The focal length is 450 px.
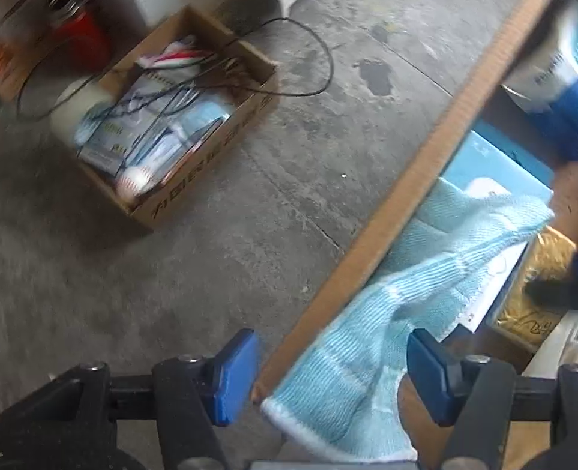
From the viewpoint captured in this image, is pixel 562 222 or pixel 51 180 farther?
pixel 51 180

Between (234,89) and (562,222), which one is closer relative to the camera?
(562,222)

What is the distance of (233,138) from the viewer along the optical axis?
2.261ft

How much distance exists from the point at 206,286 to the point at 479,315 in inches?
19.49

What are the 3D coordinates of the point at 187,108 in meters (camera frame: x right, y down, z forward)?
(-0.163, -0.198, 0.682)

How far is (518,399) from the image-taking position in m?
0.085

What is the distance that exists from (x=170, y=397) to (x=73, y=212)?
714 millimetres

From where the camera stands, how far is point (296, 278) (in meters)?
0.669

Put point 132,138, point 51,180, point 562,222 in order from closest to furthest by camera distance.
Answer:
point 562,222, point 132,138, point 51,180

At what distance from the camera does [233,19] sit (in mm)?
768

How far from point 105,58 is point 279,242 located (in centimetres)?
47.6

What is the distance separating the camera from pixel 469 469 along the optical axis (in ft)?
0.189

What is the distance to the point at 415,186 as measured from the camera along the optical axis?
0.561 ft

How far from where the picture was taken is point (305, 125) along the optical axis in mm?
722

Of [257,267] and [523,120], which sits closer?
[523,120]

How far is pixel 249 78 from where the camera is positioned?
2.269 ft

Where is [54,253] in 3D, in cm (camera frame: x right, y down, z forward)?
(-40.3, 3.1, 69.4)

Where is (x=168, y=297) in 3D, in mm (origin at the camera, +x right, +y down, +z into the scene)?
(-186, 95, 669)

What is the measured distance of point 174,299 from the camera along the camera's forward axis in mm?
669

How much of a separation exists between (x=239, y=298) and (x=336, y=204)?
0.676 feet

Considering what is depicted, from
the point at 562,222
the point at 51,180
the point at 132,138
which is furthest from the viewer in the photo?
the point at 51,180

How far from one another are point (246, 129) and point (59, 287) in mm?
408

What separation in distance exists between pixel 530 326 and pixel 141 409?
0.768ft
